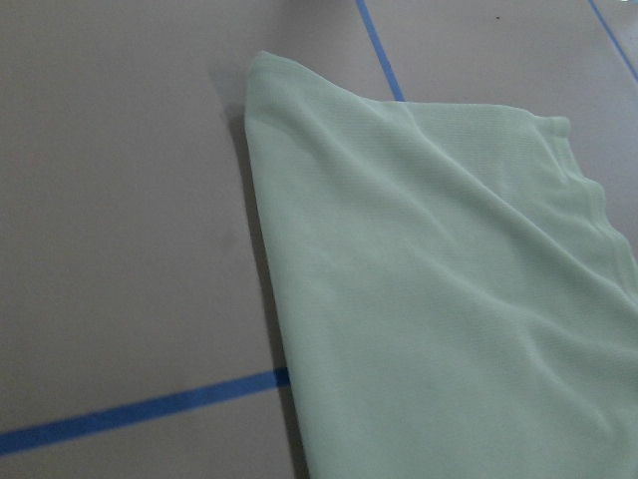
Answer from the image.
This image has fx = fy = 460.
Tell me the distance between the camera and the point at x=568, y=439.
about 32.4 cm
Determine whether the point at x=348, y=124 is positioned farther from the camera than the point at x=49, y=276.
yes
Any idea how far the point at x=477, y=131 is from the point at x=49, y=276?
about 36.0 cm
